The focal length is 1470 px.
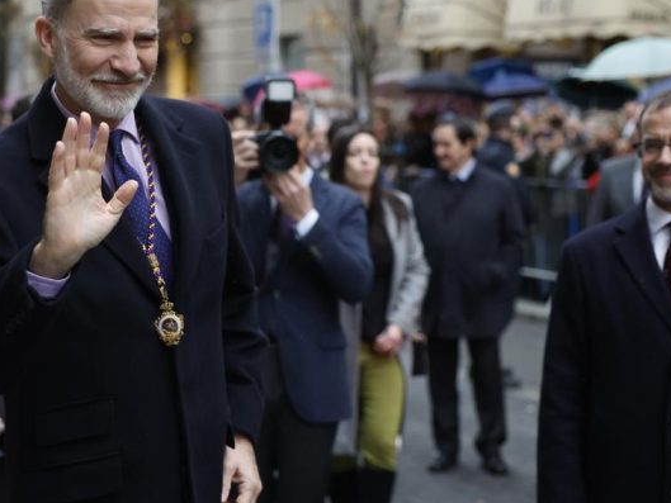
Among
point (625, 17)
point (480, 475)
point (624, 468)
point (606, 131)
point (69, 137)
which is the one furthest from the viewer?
point (625, 17)

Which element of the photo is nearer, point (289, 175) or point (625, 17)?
point (289, 175)

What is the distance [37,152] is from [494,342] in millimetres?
6126

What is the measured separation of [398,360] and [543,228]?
7970 mm

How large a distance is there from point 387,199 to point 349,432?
137 cm

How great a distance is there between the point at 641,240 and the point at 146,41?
5.79 ft

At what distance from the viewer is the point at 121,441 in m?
2.93

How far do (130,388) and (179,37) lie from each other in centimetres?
3198

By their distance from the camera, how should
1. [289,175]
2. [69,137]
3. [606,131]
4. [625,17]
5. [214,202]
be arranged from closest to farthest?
1. [69,137]
2. [214,202]
3. [289,175]
4. [606,131]
5. [625,17]

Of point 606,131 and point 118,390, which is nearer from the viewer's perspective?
point 118,390

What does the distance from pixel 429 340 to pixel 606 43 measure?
13.7 m

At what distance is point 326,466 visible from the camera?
5794mm

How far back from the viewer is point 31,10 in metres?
44.9

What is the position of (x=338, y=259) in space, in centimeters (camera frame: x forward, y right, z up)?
(575, 1, -3)

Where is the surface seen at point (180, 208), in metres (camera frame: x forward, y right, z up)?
(3.02, -0.32, 0.09)

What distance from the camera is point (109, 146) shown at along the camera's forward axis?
9.85 ft

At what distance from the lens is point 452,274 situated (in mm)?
8875

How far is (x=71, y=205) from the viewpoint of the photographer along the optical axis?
104 inches

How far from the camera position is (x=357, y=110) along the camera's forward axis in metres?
22.2

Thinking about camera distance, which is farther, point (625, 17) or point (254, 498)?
point (625, 17)

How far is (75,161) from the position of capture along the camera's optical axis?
2.67 meters

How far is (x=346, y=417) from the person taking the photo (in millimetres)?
5928

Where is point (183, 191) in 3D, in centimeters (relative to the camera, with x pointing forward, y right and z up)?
(305, -32, 12)
